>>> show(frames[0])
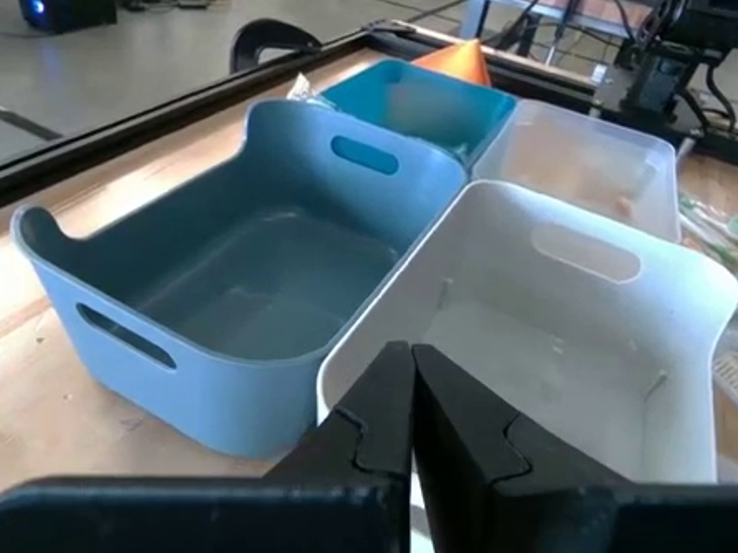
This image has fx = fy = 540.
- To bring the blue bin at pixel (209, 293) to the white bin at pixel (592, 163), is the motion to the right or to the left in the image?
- right
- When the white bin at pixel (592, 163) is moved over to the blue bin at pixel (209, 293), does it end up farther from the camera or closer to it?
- closer
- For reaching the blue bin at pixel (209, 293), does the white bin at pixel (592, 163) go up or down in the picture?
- down
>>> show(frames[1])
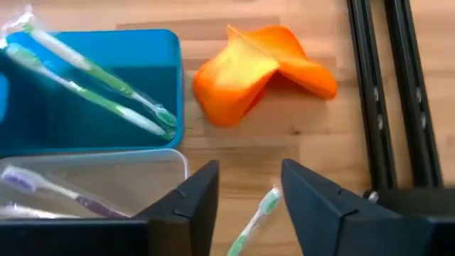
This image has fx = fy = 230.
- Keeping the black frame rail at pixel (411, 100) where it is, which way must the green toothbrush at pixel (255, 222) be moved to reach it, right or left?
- right
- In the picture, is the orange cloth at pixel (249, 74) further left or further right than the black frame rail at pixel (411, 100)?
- left
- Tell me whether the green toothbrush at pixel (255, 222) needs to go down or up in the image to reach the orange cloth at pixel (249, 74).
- up
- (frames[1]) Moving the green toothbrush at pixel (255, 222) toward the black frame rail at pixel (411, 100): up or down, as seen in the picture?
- up
